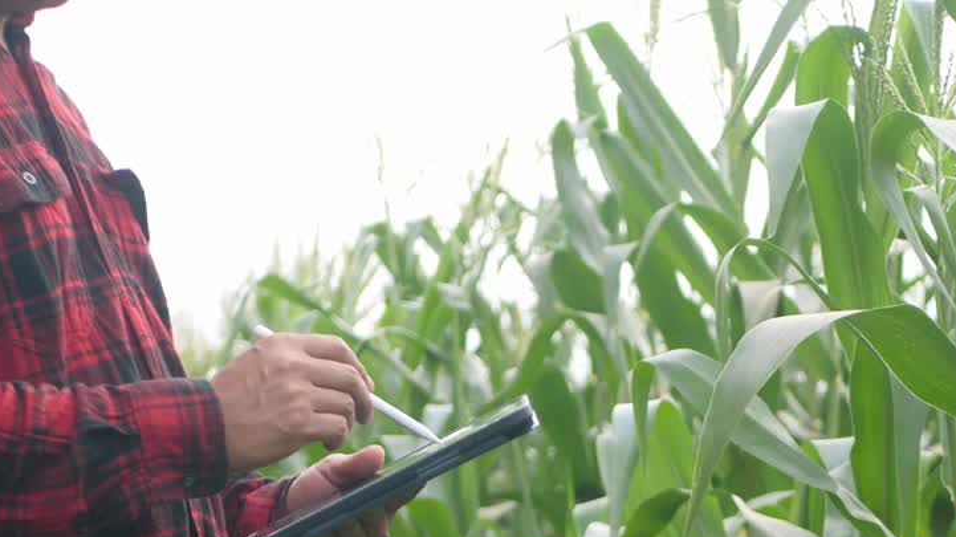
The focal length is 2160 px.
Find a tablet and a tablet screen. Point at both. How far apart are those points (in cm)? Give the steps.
Tablet: pixel (386, 483), depth ≈ 151.2 cm
Tablet screen: pixel (409, 459), depth ≈ 154.9 cm
Gap in the image plane ≈ 2.1 cm
Depth gap = 154.9 - 151.2 = 3.7 cm
Total distance = √(gap in the image plane² + depth gap²) = √(2.1² + 3.7²) = 4.3 cm
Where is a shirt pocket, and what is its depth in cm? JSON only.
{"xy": [15, 265], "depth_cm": 144.4}
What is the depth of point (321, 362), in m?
1.44
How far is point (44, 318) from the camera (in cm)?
145.7
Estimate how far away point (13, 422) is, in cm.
137.6
